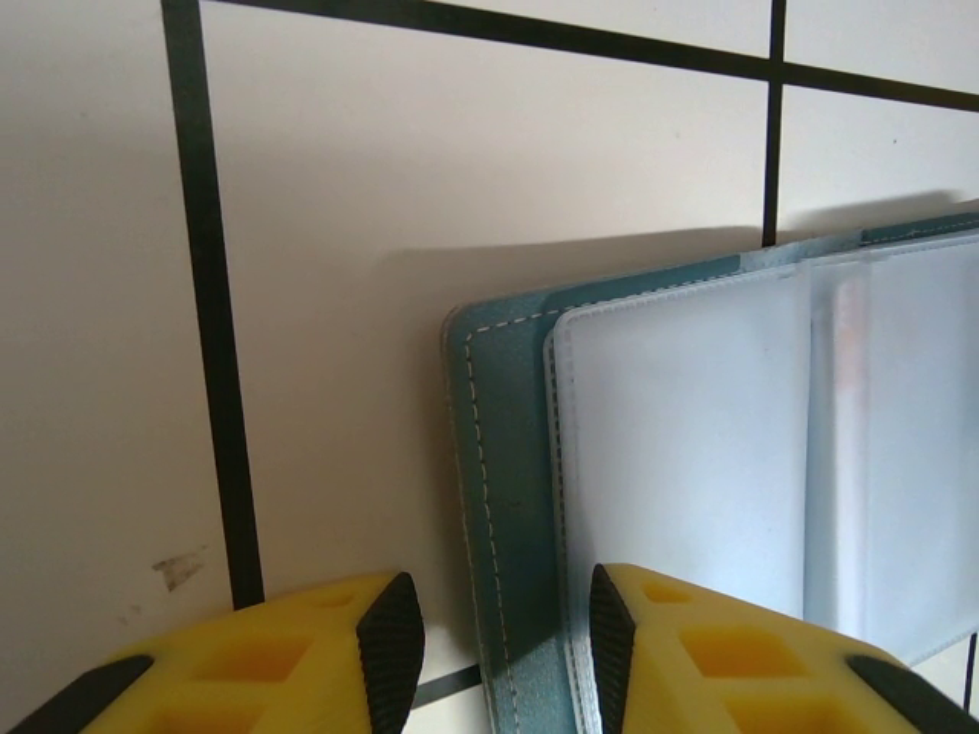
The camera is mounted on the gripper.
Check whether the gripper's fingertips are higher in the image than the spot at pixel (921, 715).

Yep.

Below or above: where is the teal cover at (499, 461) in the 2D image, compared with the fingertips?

Above.

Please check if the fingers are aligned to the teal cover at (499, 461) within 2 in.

Yep.

